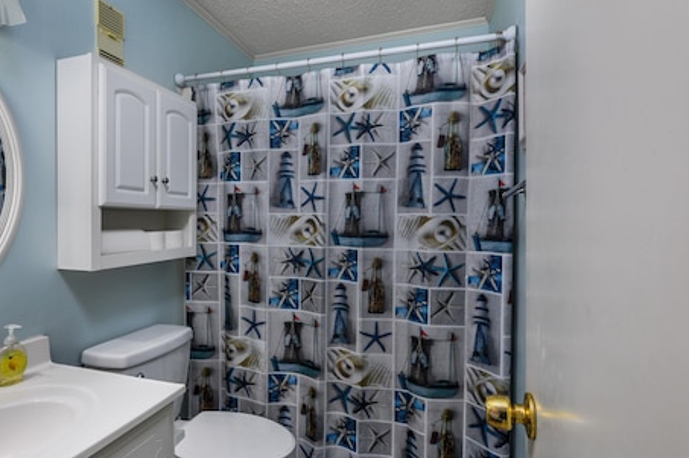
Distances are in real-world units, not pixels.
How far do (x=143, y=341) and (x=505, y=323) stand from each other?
53.9 inches

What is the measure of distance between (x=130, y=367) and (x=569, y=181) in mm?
1453

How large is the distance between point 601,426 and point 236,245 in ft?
5.29

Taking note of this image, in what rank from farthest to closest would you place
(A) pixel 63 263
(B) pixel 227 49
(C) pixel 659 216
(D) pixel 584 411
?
(B) pixel 227 49
(A) pixel 63 263
(D) pixel 584 411
(C) pixel 659 216

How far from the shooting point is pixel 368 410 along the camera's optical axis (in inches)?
67.4

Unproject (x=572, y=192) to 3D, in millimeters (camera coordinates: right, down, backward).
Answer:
(241, -40, -454)

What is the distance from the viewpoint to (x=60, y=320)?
124cm

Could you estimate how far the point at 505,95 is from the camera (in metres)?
1.47

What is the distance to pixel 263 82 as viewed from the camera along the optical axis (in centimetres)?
177

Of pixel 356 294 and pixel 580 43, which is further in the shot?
pixel 356 294

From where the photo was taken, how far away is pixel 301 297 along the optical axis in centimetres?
174

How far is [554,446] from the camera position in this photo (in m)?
0.52

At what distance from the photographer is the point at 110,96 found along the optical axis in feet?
4.09

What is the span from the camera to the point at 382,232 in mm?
1666

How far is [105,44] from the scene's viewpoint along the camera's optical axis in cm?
139

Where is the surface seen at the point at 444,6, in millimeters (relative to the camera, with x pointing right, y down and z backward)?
(511, -1178, -2119)

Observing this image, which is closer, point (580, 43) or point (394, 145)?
point (580, 43)

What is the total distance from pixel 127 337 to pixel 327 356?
854 mm

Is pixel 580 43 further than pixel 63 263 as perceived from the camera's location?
No

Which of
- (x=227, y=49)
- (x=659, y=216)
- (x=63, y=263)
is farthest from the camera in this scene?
(x=227, y=49)

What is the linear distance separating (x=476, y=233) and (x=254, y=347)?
1.10 meters

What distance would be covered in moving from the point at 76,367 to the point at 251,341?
744 mm

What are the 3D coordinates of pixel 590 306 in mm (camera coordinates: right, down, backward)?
(228, 73, -402)
